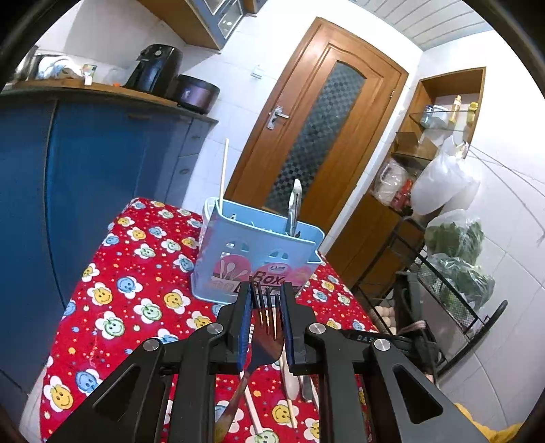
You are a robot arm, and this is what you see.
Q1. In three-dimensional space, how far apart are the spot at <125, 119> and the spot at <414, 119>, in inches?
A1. About 68.0 in, straight-line.

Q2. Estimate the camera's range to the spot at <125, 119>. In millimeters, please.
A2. That's 462 mm.

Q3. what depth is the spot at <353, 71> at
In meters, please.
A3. The spot at <353, 71> sits about 1.127 m away.

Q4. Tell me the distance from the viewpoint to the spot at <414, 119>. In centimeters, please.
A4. I'd estimate 110.9 cm.

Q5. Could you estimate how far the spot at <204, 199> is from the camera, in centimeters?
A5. The spot at <204, 199> sits about 159.2 cm away.

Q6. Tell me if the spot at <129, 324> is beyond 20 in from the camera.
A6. no

